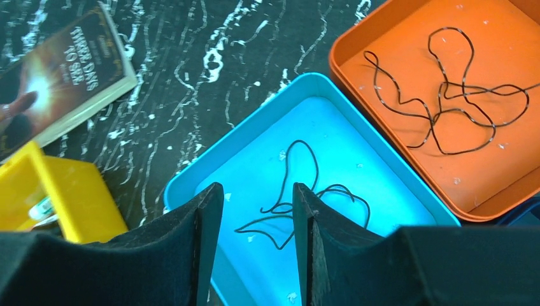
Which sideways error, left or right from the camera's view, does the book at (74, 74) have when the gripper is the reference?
Left.

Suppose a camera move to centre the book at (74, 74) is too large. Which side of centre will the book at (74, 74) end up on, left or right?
Right.

